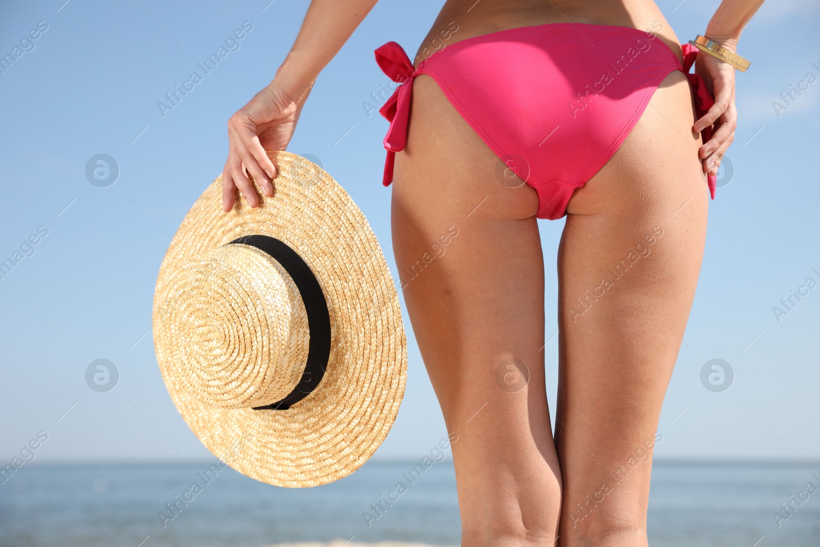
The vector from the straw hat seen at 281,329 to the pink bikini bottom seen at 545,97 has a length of 0.403 m.
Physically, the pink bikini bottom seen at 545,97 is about 0.299 m in length.
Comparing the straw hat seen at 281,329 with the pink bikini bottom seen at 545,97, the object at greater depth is the straw hat.
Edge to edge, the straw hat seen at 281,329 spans 0.398 m.
